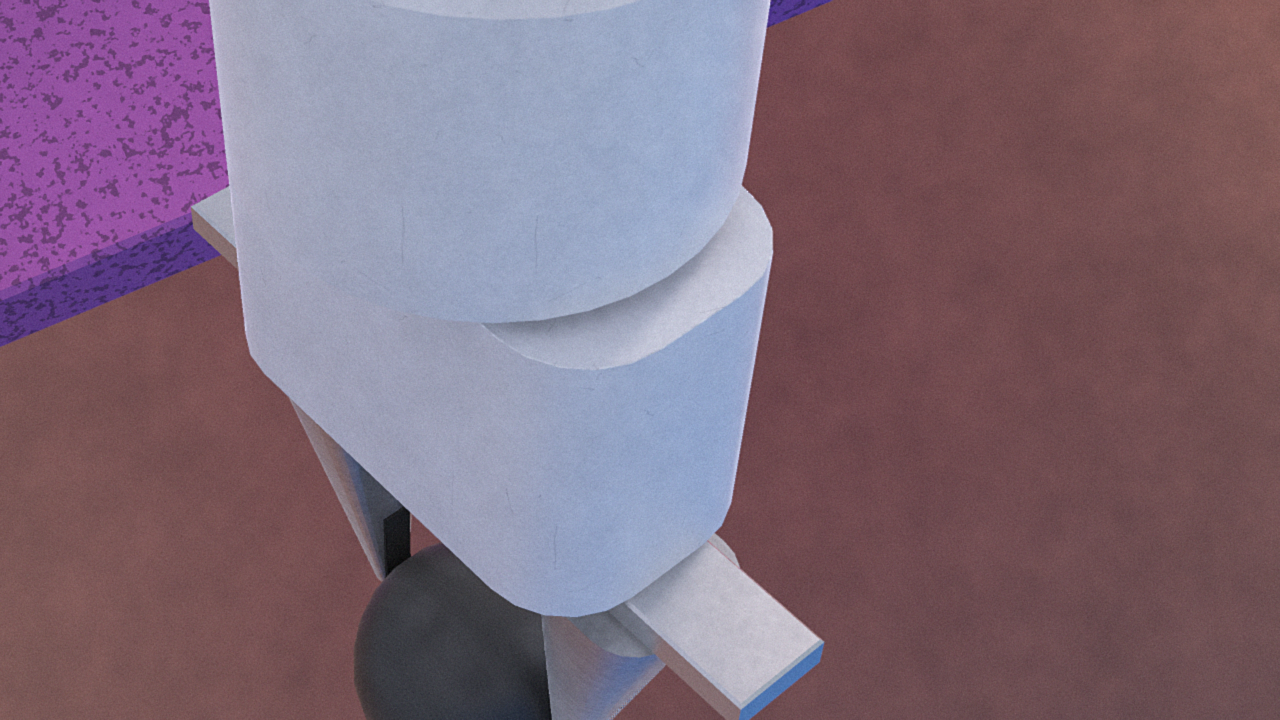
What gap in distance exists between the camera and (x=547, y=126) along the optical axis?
0.727 ft

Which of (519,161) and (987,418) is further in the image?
(987,418)

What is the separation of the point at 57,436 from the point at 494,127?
4.182ft

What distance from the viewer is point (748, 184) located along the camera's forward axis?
1.50m

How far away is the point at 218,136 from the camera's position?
0.59 meters

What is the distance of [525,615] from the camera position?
0.34 m

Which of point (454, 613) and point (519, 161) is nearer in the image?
point (519, 161)

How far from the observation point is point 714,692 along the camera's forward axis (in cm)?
27.8

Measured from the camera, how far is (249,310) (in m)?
0.30

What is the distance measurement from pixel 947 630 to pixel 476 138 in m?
1.20

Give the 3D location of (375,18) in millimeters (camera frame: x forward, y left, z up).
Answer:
(212, 27, 35)

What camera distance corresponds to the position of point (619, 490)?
263 mm

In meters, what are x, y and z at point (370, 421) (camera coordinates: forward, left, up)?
(0.287, 0.037, -0.009)

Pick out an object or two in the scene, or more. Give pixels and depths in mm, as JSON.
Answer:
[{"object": "ball", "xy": [448, 647], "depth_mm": 336}]

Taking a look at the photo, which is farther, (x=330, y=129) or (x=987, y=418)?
(x=987, y=418)

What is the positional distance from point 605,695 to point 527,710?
3.7 centimetres

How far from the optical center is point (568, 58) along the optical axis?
0.706 feet

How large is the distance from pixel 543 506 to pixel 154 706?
1160 mm
